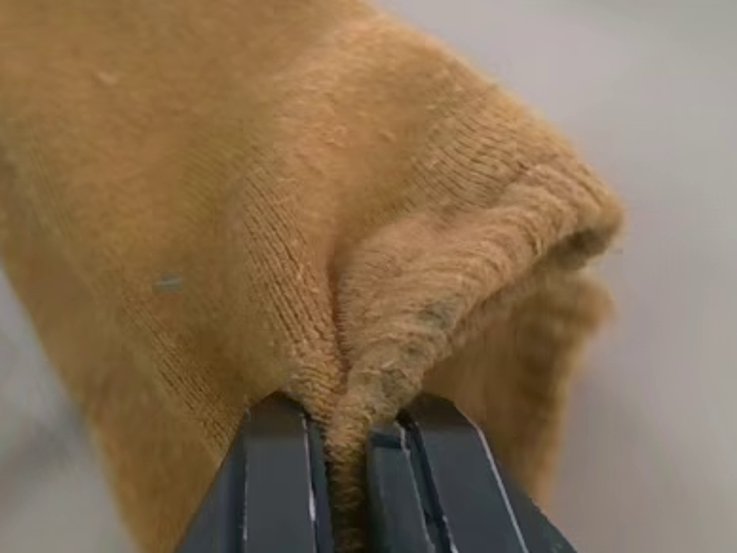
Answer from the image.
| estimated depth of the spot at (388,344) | 8.4 centimetres. |
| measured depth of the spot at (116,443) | 12.0 centimetres. |
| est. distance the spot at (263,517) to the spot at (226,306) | 4.3 centimetres. |
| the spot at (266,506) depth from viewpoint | 6.5 centimetres. |
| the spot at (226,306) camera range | 10.2 centimetres. |
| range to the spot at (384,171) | 11.0 centimetres. |
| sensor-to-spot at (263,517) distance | 6.4 centimetres. |
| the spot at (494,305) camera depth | 9.7 centimetres. |
